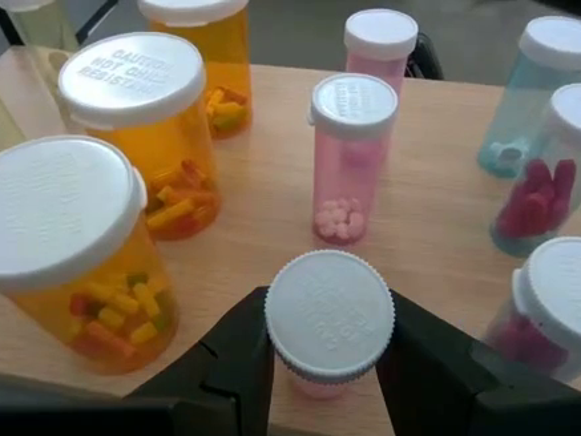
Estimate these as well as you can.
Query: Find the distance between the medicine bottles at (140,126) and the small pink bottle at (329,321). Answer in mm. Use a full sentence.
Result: The direct distance between the medicine bottles and the small pink bottle works out to 84 mm.
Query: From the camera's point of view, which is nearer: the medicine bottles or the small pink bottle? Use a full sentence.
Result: Out of the medicine bottles and the small pink bottle, closest to the camera is the small pink bottle.
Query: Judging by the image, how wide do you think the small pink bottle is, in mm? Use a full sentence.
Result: Side to side, the width of the small pink bottle is about 26 mm.
